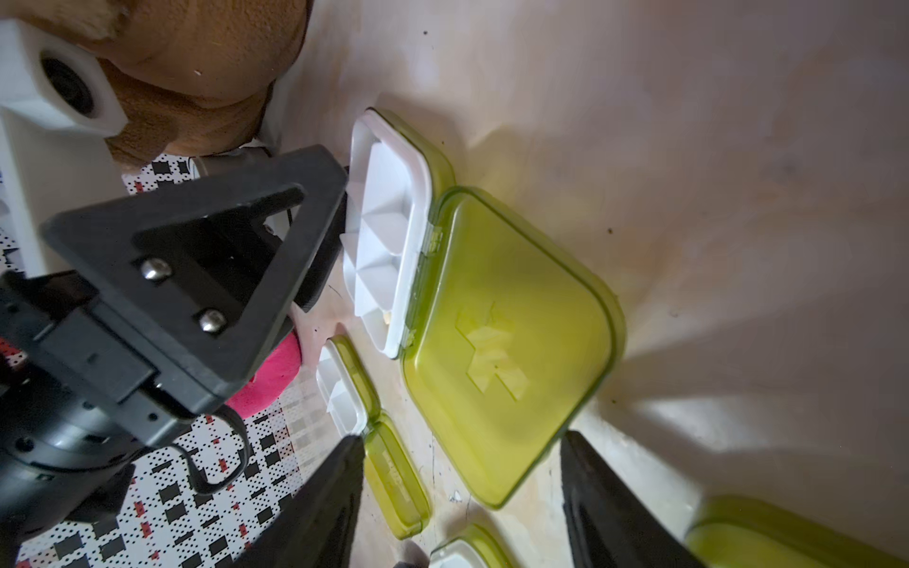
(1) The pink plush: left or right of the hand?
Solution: left
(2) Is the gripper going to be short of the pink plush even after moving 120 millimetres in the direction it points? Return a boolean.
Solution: true
